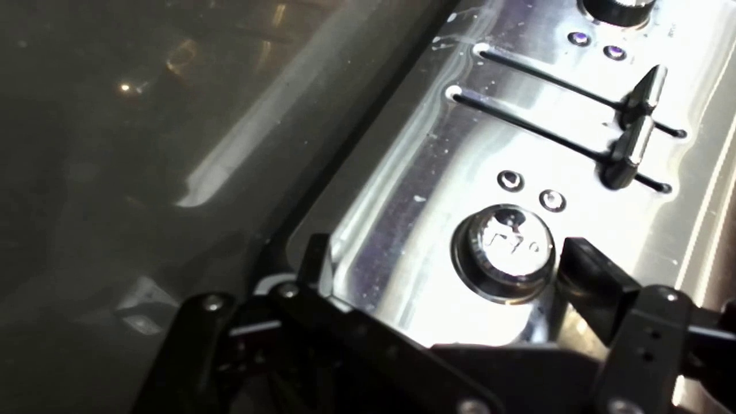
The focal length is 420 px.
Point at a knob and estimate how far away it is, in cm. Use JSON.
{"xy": [502, 243], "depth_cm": 16.7}
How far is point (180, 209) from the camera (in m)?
0.15
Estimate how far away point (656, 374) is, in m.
0.08
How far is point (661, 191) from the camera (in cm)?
19.1
